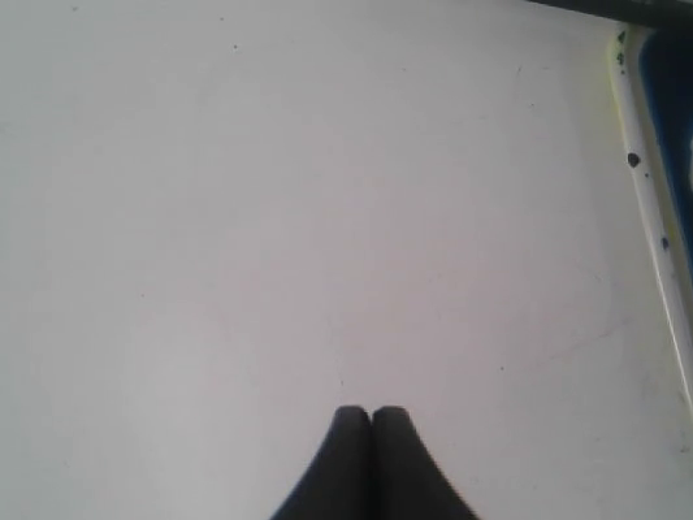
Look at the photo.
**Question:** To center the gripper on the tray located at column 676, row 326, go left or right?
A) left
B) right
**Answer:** B)

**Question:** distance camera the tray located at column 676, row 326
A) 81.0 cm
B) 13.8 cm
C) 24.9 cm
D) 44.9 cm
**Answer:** C)

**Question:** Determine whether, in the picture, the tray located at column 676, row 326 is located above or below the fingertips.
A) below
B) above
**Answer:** B)

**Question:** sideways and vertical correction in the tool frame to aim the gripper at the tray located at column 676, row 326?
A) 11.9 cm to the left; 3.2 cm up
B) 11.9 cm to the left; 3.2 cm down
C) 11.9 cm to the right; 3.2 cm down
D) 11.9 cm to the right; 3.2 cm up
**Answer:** C)

